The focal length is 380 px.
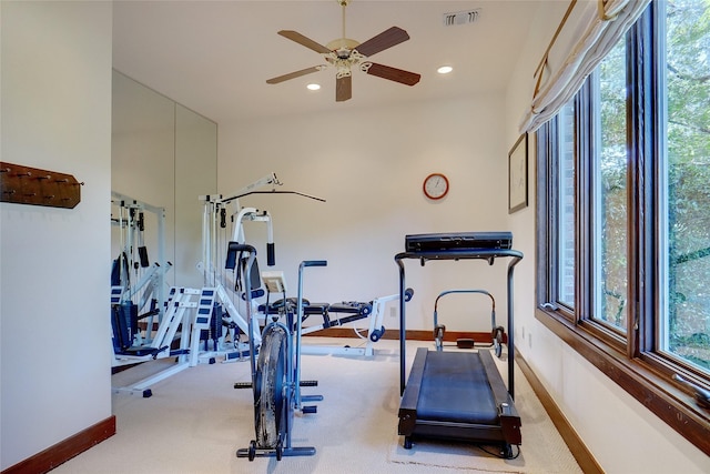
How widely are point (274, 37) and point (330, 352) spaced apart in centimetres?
313

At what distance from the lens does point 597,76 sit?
6.93 ft

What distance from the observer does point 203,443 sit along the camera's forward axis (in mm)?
2219

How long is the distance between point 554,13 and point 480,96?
2.06 meters

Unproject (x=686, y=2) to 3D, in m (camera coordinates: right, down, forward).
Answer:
(1.14, -0.81, 1.30)

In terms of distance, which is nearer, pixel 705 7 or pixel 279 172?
pixel 705 7

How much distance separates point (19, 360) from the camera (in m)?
1.83

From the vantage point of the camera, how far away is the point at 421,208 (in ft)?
15.4

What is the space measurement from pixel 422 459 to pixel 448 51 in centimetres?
323

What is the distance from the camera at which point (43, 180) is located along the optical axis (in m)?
1.92

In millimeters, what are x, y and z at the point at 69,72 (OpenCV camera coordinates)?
(-1578, -907, 2082)

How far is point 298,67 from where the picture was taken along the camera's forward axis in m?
3.71

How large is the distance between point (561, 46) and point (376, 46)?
3.55ft

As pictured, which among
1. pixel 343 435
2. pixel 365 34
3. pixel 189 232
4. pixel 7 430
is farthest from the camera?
pixel 189 232

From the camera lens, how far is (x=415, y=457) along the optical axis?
6.70 feet

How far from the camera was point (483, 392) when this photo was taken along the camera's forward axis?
7.89ft

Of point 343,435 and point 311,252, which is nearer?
point 343,435

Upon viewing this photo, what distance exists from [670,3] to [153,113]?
4396 millimetres

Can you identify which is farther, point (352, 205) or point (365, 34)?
point (352, 205)

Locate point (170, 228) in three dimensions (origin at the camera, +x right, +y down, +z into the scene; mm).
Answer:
(-2118, -102, 4320)

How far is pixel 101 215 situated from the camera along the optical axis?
7.44ft

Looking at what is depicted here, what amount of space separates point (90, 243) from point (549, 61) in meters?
2.99

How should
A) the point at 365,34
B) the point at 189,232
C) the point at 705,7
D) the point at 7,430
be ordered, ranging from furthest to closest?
the point at 189,232
the point at 365,34
the point at 7,430
the point at 705,7
